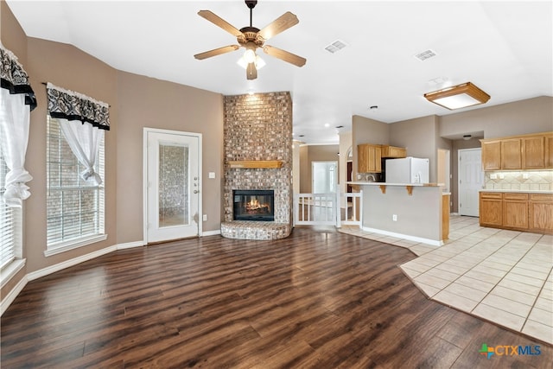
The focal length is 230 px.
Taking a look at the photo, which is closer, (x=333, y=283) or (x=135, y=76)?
(x=333, y=283)

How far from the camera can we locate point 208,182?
4617 millimetres

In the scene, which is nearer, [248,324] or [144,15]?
[248,324]

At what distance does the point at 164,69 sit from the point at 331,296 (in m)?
4.00

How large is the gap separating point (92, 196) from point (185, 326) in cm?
267

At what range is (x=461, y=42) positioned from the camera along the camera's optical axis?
294 cm

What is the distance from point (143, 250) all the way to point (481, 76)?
245 inches

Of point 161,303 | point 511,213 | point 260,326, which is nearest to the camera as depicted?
point 260,326

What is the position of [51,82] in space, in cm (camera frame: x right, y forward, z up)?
(-273, 285, 124)

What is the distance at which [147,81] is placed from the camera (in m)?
4.01

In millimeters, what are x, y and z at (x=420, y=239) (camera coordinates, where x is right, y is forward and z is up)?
(2598, 4242, -999)

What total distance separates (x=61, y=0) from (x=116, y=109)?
1609 mm

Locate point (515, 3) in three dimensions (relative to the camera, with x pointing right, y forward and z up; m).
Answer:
(2.30, 2.26, 1.74)

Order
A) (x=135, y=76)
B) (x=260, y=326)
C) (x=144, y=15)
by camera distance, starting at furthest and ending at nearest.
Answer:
(x=135, y=76), (x=144, y=15), (x=260, y=326)

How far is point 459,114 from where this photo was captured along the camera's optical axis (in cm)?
600

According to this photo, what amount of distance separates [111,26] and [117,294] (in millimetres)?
2929

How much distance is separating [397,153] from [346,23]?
4.86m

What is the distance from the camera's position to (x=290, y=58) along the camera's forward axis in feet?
8.30

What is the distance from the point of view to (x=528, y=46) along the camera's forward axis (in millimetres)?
2965

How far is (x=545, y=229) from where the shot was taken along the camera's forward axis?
4.82 metres

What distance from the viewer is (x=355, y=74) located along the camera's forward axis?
12.8ft

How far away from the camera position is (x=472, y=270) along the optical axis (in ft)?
9.46
